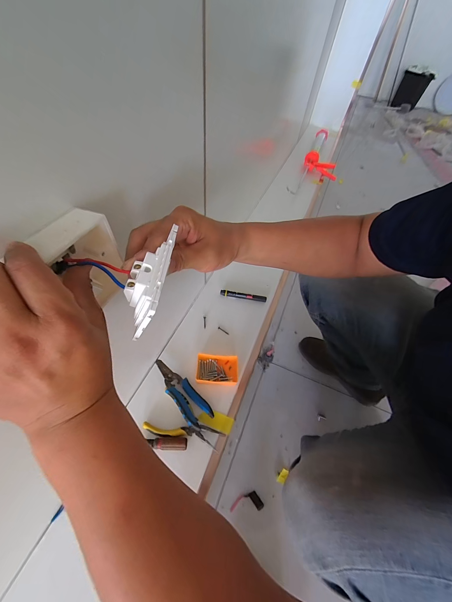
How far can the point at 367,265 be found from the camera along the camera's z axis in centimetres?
35.8

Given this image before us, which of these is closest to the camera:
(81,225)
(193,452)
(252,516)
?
(81,225)

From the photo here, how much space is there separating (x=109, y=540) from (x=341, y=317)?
452 mm

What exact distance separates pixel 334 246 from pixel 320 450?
281 millimetres

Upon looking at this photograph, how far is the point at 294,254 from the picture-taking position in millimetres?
339

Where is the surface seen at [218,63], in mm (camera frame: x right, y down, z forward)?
(-33, -1042, 1042)

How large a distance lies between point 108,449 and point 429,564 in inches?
13.36

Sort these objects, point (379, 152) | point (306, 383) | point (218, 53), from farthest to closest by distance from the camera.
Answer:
point (379, 152), point (218, 53), point (306, 383)

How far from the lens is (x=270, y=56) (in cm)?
96.4

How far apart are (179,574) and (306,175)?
1.17 m

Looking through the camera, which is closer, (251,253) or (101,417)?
(101,417)

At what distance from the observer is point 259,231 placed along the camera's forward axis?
317 millimetres

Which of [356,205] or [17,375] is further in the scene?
[356,205]

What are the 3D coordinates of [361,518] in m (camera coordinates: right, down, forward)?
(0.141, 0.227, 0.248)

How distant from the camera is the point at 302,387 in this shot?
0.73 m

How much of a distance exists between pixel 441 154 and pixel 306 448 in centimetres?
177.1

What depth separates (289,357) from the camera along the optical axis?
0.78 metres

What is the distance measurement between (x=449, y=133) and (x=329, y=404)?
1.72m

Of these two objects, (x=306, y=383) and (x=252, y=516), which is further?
(x=306, y=383)

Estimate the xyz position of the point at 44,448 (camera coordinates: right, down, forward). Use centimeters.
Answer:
(-12.7, 10.3, 16.6)

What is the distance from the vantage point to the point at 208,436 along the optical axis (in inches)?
18.34

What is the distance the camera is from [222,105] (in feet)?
4.39

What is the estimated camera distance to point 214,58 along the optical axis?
1007 mm
